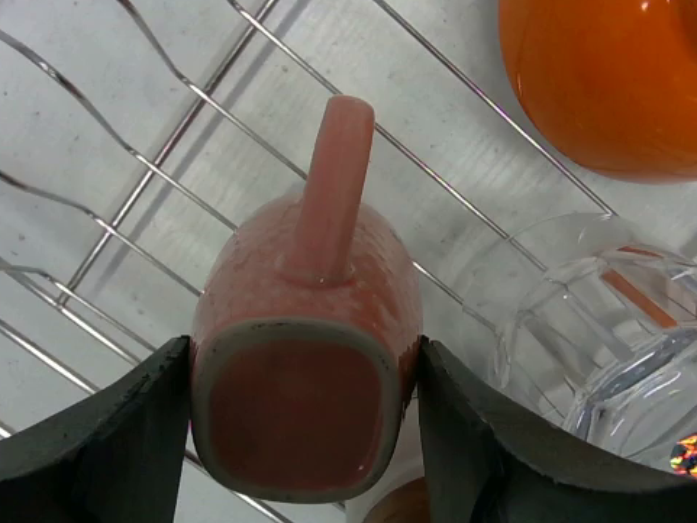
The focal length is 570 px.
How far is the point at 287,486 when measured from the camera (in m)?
0.121

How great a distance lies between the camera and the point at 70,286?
0.785ft

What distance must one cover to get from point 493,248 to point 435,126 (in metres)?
0.055

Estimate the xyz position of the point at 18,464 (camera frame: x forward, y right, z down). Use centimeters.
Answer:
(6.8, -4.1, 2.5)

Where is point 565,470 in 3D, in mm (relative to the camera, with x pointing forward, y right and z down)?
(65, 25, 24)

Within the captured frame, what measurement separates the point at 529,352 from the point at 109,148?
0.573 ft

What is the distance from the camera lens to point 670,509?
0.141 ft

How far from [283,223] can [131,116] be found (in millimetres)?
116

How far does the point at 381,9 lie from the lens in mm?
209

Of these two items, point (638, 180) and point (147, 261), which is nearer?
point (638, 180)

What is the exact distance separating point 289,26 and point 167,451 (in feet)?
0.531

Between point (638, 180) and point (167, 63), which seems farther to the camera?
point (167, 63)

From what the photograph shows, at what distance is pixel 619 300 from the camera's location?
0.492 ft

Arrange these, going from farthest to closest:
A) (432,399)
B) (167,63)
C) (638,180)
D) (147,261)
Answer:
1. (147,261)
2. (167,63)
3. (638,180)
4. (432,399)

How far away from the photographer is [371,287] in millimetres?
126

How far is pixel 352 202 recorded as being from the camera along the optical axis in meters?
0.131

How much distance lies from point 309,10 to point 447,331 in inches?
5.46

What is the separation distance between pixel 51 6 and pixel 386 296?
178 millimetres

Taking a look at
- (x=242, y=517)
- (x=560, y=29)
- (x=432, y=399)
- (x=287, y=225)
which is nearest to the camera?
(x=432, y=399)

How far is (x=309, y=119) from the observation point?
0.720ft

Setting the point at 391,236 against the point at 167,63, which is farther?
the point at 167,63

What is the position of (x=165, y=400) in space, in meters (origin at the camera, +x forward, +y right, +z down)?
(0.108, -0.035, 0.027)

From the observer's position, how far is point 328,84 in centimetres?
21.5
